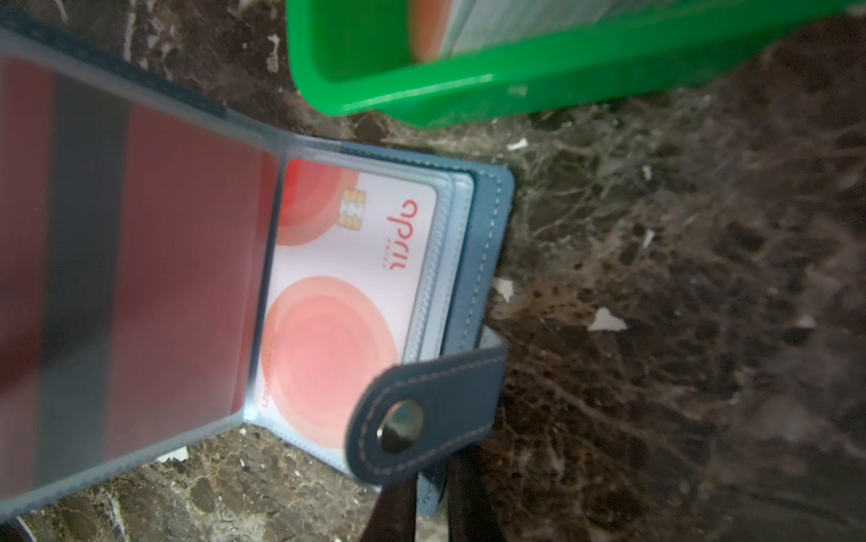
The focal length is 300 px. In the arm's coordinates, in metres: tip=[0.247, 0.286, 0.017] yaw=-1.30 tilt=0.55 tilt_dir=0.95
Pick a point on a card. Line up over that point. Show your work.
Card: pixel (346, 263)
Where the gripper would land: (430, 452)
Error right in the image ≈ -0.024 m
Error up in the image ≈ 0.055 m
Image right, in the arm's axes = (cos(yaw), sin(yaw)) = (cos(-1.30), sin(-1.30)) = (0.267, -0.964)
Image up, in the arm's axes = (-sin(yaw), cos(yaw)) = (0.964, 0.267)
Move = error right × image right + error up × image up = -0.024 × (0.267, -0.964) + 0.055 × (0.964, 0.267) = (0.047, 0.038) m
Target = tip + move = (0.247, 0.286) + (0.047, 0.038) = (0.294, 0.324) m
Length of the move = √(0.047² + 0.038²) = 0.060 m
Lined up already (within 0.02 m)? 0.060 ≥ 0.02, so no
